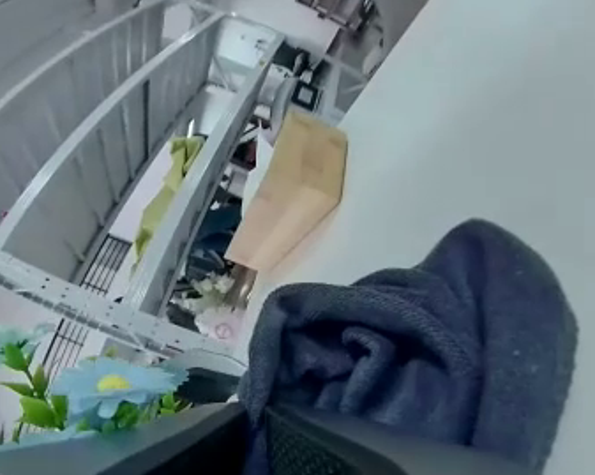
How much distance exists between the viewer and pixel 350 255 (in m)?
0.218

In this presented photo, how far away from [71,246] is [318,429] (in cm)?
122.5

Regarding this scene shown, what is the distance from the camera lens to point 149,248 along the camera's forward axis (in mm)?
630

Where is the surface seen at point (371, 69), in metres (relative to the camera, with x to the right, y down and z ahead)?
(0.513, -1.119, 1.673)

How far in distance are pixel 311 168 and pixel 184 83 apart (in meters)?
1.649

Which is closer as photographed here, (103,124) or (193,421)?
(193,421)

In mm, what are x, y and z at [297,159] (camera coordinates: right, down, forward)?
(1, -80, 275)

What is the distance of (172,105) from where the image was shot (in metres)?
1.423

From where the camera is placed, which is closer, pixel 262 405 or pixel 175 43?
pixel 262 405

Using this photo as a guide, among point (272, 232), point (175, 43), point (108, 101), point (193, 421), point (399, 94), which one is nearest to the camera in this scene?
point (193, 421)

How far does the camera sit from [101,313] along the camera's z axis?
1.636ft

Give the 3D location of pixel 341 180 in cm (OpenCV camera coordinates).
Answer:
(4.8, -6.1, 29.0)

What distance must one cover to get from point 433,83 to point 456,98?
1.71 inches

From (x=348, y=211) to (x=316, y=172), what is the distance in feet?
0.183

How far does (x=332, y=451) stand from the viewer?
61mm

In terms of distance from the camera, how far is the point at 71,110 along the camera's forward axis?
106.1cm

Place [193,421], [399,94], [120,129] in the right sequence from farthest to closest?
1. [120,129]
2. [399,94]
3. [193,421]

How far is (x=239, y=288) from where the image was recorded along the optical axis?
3.100ft

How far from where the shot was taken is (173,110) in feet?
4.929

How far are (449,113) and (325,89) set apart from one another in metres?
1.700

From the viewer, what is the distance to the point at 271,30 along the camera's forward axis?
1611mm

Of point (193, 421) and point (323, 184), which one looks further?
point (323, 184)

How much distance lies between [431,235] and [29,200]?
90.3cm
